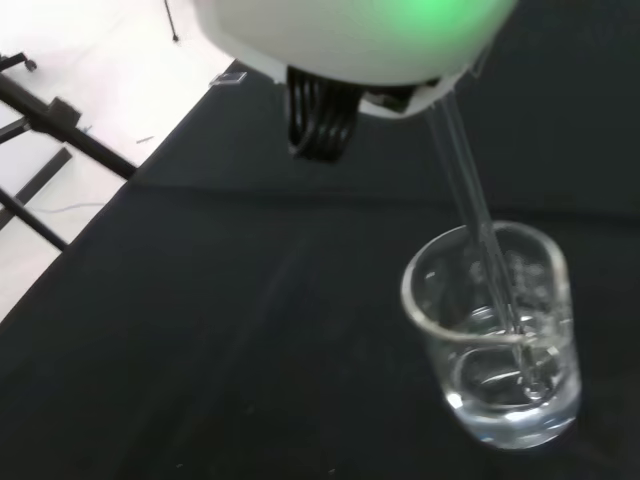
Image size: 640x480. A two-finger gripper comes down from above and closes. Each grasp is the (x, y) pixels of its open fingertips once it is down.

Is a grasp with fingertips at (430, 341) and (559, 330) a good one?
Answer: No

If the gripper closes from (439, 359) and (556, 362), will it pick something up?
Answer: No

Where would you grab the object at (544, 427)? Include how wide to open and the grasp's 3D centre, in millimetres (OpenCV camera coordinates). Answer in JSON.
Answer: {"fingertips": [[393, 333], [593, 293]], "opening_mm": 90, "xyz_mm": [76, 34, 280]}

